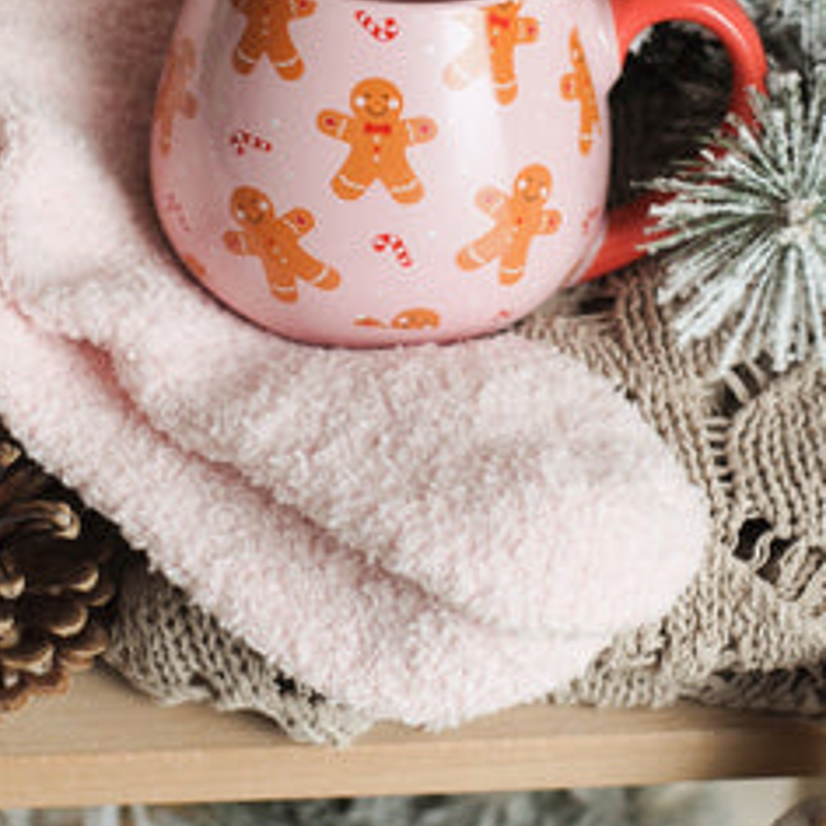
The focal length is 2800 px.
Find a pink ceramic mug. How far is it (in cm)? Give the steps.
Location: (404, 106)
Endpoints: (152, 169), (740, 15)
Apparent span = sqrt((740 - 152)**2 + (169 - 15)**2) = 608 px
True span ~ 12.7 cm
Depth = focal length * true span / apparent span = 2800 * 12.7 / 608 = 58.5 cm
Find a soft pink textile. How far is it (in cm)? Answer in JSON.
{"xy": [124, 344], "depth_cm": 58.3}
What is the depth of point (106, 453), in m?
0.58
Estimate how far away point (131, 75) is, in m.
0.66
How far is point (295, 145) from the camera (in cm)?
58.0
